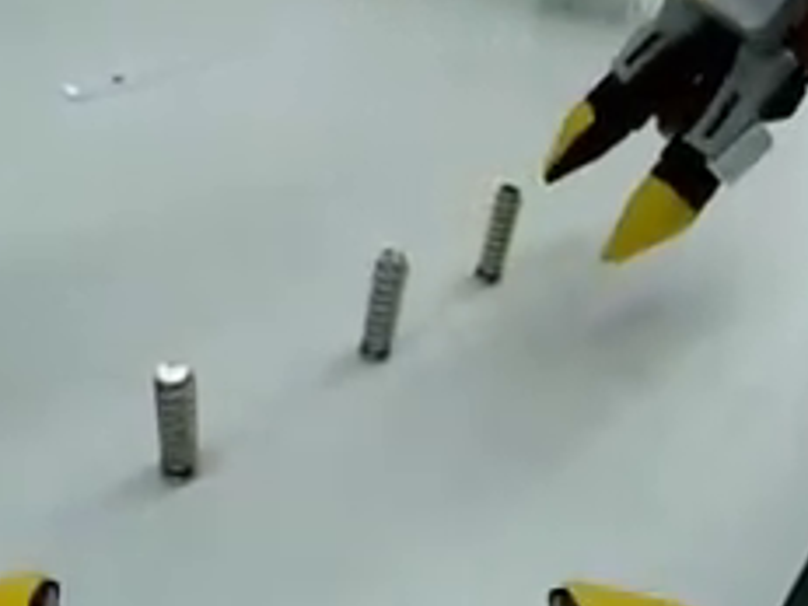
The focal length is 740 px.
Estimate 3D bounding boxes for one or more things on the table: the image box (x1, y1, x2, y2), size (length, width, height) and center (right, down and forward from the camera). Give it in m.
- silver cylindrical battery: [154, 364, 199, 480]; [0.013, 0.011, 0.058]; [-0.085, 0.050, 0.268] m

